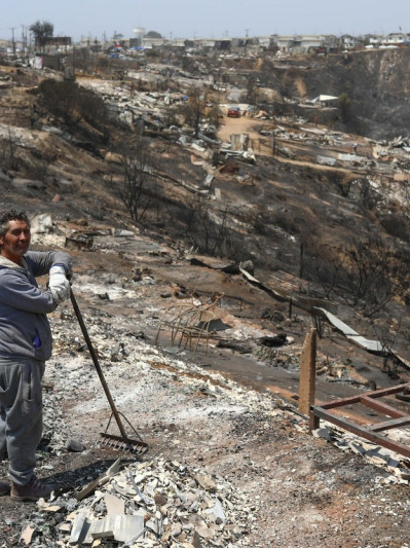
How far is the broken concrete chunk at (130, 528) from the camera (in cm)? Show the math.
Edge pixels: (113, 527), (144, 527)
True size: about 15.5 cm
Size in the image = 144 - 113 = 31 px
Focal length: about 770 px
Distance = focal length * true size / size in the image = 770 * 15.5 / 31 = 385.0 cm
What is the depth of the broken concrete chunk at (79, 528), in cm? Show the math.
Edge pixels: (82, 512), (75, 544)
True size: about 16.6 cm
Size in the image = sqrt((82 - 75)^2 + (544 - 512)^2) = 33 px
Distance = focal length * true size / size in the image = 770 * 16.6 / 33 = 387.3 cm
